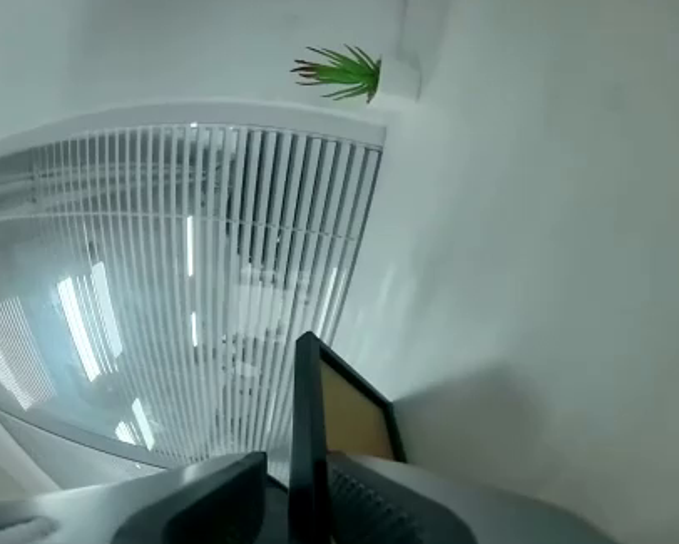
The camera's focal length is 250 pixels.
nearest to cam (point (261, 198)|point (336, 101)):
point (336, 101)
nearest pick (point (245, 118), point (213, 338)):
point (245, 118)
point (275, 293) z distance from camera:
0.474 m
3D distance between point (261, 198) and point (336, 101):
0.191 m
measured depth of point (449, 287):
0.183 m
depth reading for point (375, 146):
0.394 m
